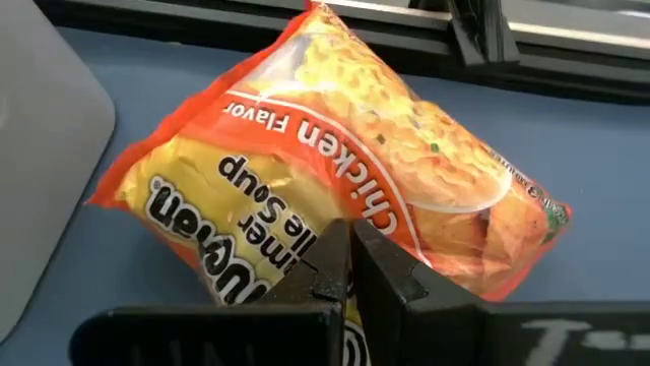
1. Compare the depth of the point at (632, 216) and the point at (330, 239). Which is farther?
point at (632, 216)
2. depth from camera for the orange chicken packet at (335, 173)
(Unit: centimeters) Digits only.
9.9
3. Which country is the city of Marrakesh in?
Morocco
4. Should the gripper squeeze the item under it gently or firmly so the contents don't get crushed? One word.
Gently
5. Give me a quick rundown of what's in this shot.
A black gripper is positioned over an orange and yellow packet of chicken flavor ramen noodle soup lying on a blue surface.
6. Identify the one closer to the camera: the point at (232, 109) or the point at (433, 66).
point at (232, 109)
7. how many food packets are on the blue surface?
There is one food packet.
